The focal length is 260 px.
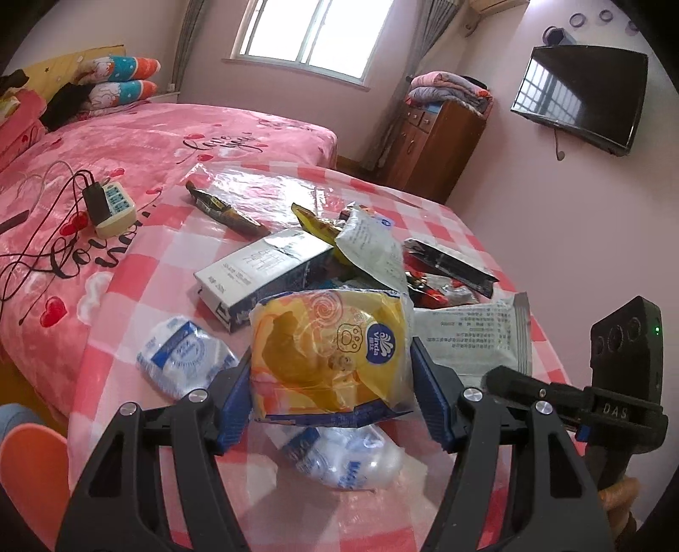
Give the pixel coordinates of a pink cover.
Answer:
[127, 145]

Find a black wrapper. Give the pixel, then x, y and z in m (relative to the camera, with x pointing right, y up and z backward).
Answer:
(450, 259), at (0.154, 0.024, -0.326)

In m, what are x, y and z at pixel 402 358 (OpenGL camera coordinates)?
(0.027, -0.032, -0.097)

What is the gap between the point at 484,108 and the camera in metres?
1.158

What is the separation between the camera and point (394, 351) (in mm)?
96

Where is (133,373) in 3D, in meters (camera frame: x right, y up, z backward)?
(-0.145, -0.069, -0.136)

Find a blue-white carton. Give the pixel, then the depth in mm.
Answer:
[263, 272], 208 mm

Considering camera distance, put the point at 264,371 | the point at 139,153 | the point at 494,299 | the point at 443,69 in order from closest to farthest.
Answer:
the point at 264,371, the point at 494,299, the point at 139,153, the point at 443,69

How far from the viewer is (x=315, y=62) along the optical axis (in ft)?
6.365

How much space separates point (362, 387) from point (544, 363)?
370 mm

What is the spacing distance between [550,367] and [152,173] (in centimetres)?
94.1

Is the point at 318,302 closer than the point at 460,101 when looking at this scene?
Yes

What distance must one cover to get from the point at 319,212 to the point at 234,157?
46.9 cm

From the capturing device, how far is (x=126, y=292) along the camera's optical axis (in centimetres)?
17.6

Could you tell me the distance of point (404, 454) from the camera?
0.159m

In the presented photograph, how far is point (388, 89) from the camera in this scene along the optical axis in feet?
6.533

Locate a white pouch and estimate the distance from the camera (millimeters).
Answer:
(369, 246), 268 millimeters

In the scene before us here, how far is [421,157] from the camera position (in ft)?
4.578

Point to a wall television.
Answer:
(582, 98)

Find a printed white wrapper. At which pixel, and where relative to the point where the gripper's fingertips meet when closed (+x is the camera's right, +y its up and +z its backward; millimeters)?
[471, 336], offset (84, -1, -11)

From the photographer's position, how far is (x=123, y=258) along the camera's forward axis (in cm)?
20.0

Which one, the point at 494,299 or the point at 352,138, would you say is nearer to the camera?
the point at 494,299

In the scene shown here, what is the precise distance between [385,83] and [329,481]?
2739 mm
